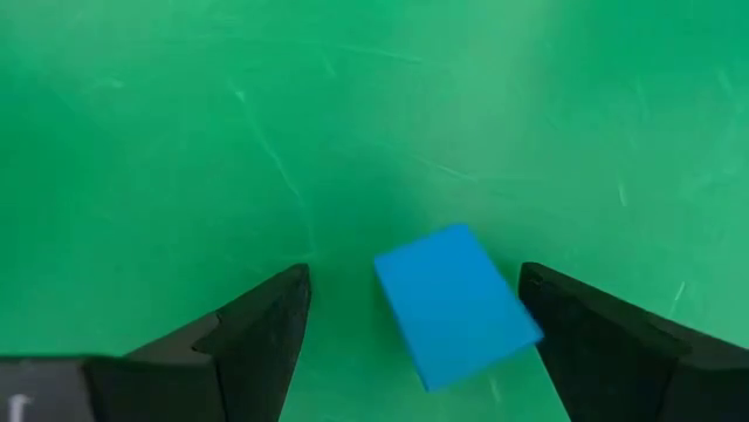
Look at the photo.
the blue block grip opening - 29 mm
